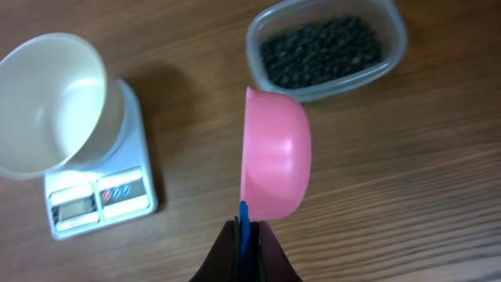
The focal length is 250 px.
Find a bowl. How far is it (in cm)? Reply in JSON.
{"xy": [293, 12], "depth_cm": 29.6}
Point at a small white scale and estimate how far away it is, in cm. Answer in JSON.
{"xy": [99, 195], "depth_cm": 33.4}
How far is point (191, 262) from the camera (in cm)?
31.8
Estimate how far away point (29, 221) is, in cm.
36.7
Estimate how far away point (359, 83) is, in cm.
25.8
